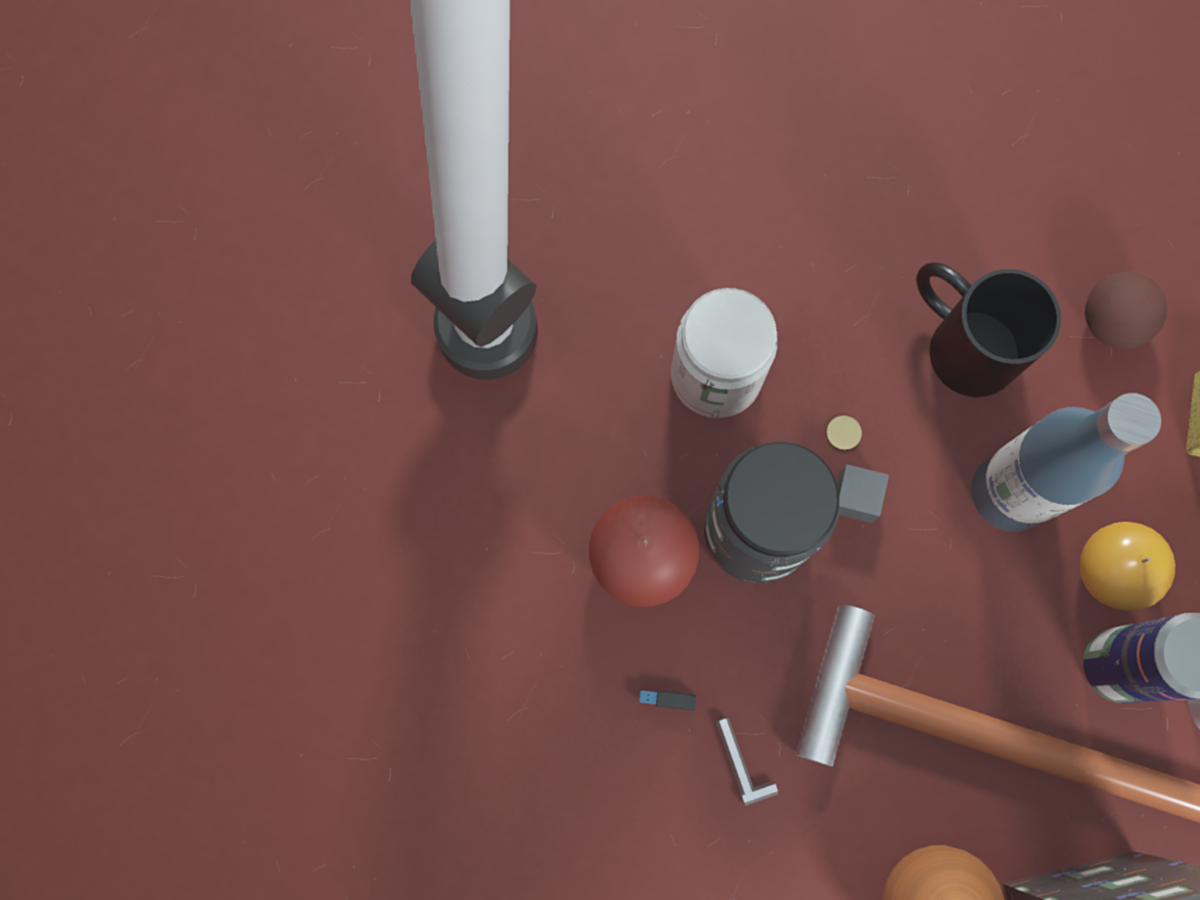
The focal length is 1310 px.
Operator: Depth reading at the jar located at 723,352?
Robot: The distance between the camera and the jar located at 723,352 comes out to 88.0 cm.
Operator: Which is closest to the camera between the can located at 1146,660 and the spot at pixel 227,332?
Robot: Of the can located at 1146,660 and the spot at pixel 227,332, the one in front from the camera's view is the can located at 1146,660.
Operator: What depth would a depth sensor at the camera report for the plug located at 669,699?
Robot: From the viewpoint of this photo, the plug located at 669,699 is 92.7 cm away.
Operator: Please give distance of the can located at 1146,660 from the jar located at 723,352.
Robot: A straight line from the can located at 1146,660 to the jar located at 723,352 would be 33.3 cm long.
